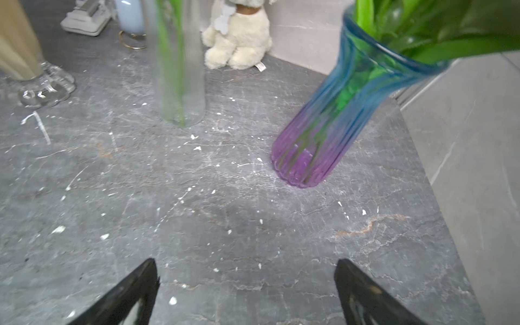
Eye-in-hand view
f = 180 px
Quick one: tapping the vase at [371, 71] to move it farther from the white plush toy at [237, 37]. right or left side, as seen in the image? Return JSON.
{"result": "left"}
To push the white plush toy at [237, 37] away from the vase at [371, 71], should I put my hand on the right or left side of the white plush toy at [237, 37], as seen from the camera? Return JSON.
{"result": "right"}
